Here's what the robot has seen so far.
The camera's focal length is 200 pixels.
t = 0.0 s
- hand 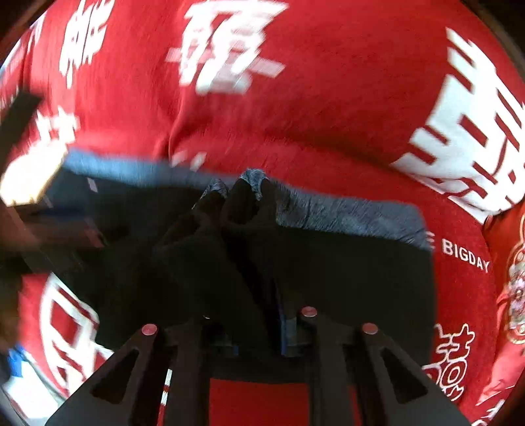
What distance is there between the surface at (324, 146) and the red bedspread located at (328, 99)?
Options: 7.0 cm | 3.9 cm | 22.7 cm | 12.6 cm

7.0 cm

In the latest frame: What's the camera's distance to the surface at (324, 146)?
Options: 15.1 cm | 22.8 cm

22.8 cm

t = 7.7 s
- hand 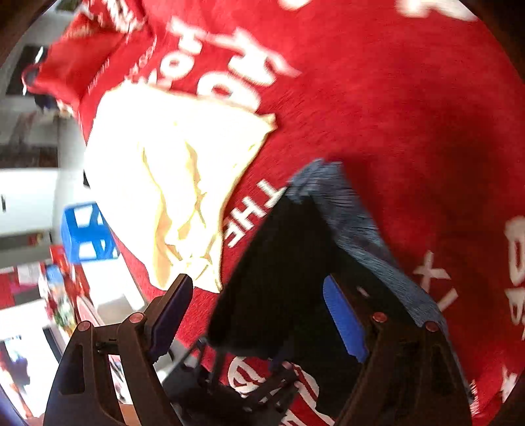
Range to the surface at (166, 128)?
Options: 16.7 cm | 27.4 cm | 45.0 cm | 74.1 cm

27.4 cm

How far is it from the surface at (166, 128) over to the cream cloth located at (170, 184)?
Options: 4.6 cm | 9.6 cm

9.6 cm

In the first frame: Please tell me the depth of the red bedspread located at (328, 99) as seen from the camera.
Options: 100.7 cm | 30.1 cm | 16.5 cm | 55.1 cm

16.5 cm

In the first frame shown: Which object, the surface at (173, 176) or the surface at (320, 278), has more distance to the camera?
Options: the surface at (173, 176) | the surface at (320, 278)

the surface at (173, 176)

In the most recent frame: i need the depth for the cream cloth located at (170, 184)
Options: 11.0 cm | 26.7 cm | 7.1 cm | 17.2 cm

26.7 cm

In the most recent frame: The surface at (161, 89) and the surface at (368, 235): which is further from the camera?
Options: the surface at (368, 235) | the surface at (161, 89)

the surface at (161, 89)

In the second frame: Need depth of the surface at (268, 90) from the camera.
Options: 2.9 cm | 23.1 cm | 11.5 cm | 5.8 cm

23.1 cm

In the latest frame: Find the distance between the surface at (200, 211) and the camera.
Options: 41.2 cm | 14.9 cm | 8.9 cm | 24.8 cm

24.8 cm

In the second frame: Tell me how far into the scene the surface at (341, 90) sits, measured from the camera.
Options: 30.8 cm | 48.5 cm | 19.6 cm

19.6 cm

